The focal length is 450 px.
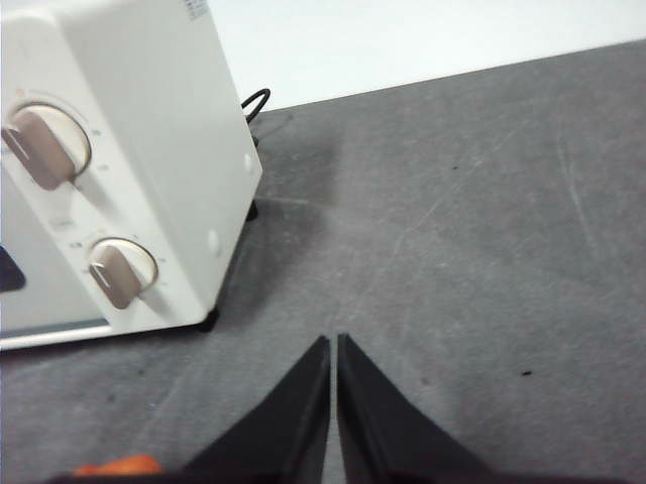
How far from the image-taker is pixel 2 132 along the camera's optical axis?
194mm

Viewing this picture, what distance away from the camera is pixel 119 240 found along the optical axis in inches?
9.69

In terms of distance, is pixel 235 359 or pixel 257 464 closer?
pixel 257 464

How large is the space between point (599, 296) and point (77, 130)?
0.292 meters

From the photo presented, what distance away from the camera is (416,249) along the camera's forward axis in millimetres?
343

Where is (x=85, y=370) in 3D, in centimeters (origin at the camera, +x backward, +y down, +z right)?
(-30.7, 8.8, -16.5)

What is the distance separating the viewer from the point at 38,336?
29.8 cm

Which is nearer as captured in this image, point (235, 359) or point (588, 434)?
point (588, 434)

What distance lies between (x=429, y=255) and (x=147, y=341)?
0.687ft

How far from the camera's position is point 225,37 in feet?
2.091

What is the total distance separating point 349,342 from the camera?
0.115 m

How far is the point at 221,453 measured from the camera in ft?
0.231

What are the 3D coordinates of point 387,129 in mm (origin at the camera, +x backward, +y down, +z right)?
(-548, -134, 67)

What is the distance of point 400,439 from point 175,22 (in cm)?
29.8

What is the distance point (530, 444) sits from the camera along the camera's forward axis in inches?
8.13

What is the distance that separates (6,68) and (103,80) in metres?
0.039

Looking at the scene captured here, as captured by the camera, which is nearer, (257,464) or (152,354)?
(257,464)

